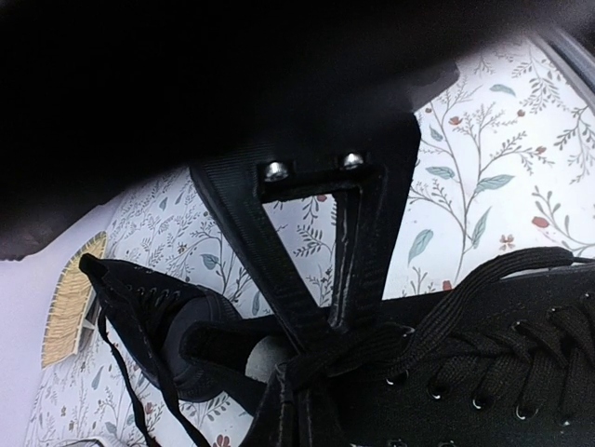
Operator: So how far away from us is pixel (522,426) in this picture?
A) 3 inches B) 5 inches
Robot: A
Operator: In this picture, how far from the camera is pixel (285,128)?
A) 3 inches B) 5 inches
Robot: A
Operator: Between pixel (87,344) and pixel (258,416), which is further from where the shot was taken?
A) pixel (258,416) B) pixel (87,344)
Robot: B
